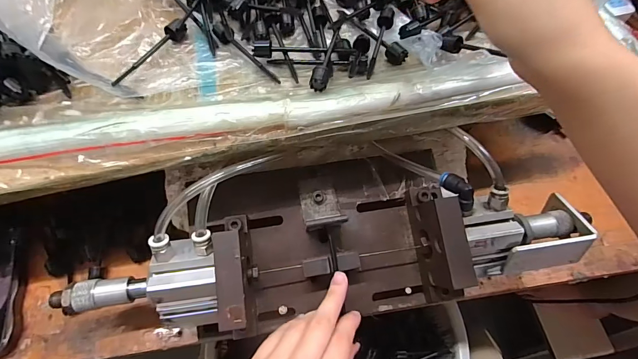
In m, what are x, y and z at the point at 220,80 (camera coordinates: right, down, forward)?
(-0.084, -0.085, 0.302)

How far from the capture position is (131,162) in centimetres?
26.0

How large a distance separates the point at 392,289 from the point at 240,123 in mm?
207

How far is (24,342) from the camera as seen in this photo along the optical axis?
327 mm

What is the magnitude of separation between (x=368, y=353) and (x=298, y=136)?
0.989 feet

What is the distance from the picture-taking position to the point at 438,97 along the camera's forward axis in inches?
11.24

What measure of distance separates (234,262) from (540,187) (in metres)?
0.35

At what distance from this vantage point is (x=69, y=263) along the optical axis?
35.9 centimetres

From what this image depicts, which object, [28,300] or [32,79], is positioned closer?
[32,79]

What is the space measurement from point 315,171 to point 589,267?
30.6cm

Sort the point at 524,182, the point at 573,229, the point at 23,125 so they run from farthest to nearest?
1. the point at 524,182
2. the point at 573,229
3. the point at 23,125

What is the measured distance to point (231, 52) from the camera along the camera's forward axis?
0.32 meters

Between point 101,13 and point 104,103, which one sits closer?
point 104,103

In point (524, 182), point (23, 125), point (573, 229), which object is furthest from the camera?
point (524, 182)

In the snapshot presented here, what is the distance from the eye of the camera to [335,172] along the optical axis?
349 mm

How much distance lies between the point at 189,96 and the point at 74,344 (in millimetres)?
255

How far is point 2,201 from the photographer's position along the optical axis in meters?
0.26

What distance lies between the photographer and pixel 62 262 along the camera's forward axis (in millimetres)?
358

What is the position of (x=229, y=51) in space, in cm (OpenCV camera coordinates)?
(-8.1, -11.7, 32.0)

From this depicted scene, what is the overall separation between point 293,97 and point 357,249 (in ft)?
0.51

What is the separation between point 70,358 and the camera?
323 millimetres

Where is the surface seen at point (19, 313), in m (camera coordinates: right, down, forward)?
(-0.283, 0.127, 0.334)

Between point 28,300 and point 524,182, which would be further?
point 524,182
